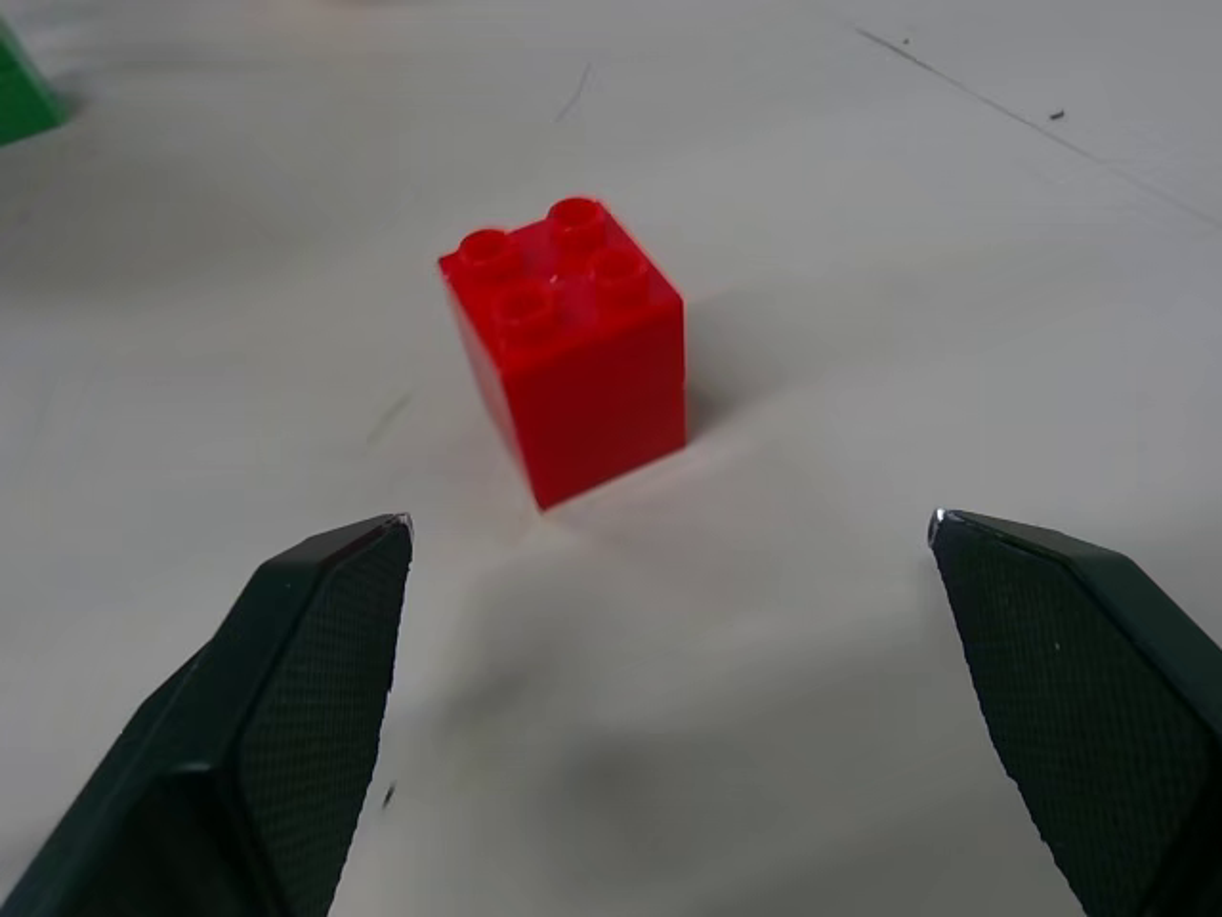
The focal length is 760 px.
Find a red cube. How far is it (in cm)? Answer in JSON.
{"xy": [569, 319], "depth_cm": 12.1}
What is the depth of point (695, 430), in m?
0.148
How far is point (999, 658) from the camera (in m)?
0.084
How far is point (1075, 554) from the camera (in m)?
0.077
